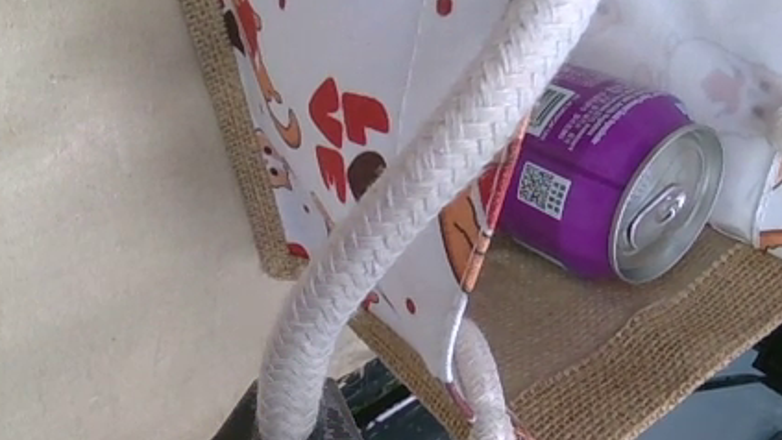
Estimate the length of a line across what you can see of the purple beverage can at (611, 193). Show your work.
Real size ≈ 6.0 cm
Edge pixels: (585, 277), (644, 92)
Size in pixels = √((644 − 585)² + (277 − 92)²) = 194 px
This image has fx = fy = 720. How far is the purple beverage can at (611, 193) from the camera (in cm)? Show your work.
Depth = focal length × real size / size in pixels = 720 × 6.0 / 194 = 22.3 cm
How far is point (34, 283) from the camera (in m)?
0.244
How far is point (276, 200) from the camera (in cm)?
27.2
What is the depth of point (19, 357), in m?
0.253
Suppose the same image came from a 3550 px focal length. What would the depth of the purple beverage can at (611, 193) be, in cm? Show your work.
Depth = focal length × real size / size in pixels = 3550 × 6.0 / 194 = 109.8 cm
